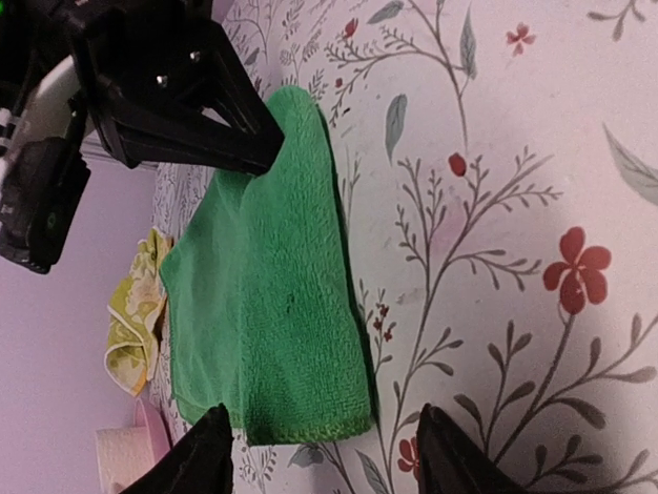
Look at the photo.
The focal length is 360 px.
Input: What's the distance from my viewpoint to pixel x=516, y=288?
Output: 8.2 centimeters
Input: Distance of pixel x=134, y=316 relative to pixel x=516, y=288?
Output: 56.4 centimeters
Input: Compute the depth of pixel x=499, y=427 in camera coordinates.
Output: 7.8 centimeters
Input: Which would the camera see as farther away: pixel x=134, y=316 or pixel x=438, y=428?
Output: Pixel x=134, y=316
Input: For this photo, is pixel x=593, y=304 or pixel x=287, y=220 closer to the camera?
Output: Pixel x=593, y=304
Input: Check: pixel x=578, y=198 nearer than 15 centimeters to camera? (yes/no)
Output: Yes
Input: How far is pixel x=287, y=220 to pixel x=593, y=304?
Output: 10.5 centimeters
